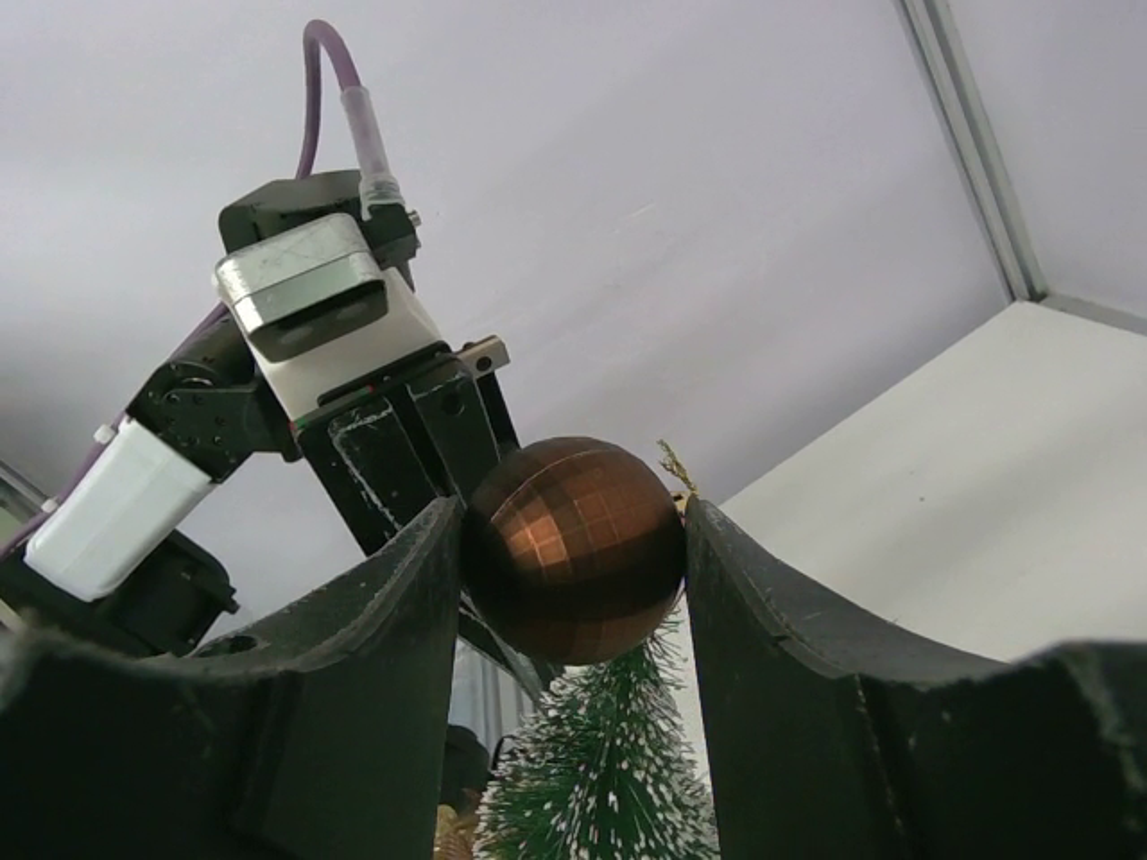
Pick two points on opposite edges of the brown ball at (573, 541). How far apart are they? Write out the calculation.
Real size ~ 4.6 cm
Opposite edges: (573, 438), (573, 663)
Apparent size = 663 - 438 = 225 px
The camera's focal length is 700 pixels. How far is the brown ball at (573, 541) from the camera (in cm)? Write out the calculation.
Depth = focal length * real size / apparent size = 700 * 4.6 / 225 = 14.3 cm
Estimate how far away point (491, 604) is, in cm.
13.8
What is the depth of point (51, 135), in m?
0.616
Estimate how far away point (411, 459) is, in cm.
23.8
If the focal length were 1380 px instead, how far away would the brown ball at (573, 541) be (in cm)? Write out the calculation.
Depth = focal length * real size / apparent size = 1380 * 4.6 / 225 = 28.2 cm
